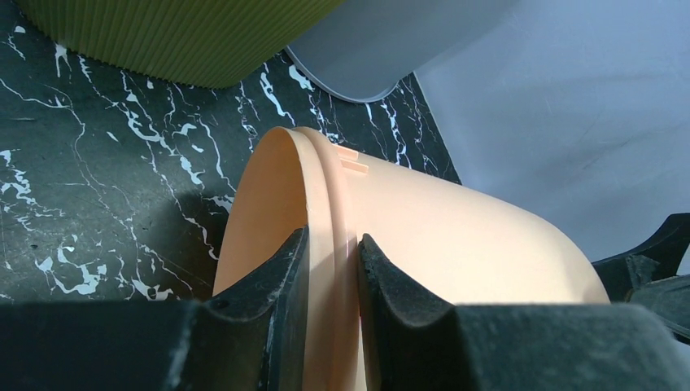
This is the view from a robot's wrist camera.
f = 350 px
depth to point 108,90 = 29.1cm
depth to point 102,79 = 29.0cm
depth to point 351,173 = 17.7cm
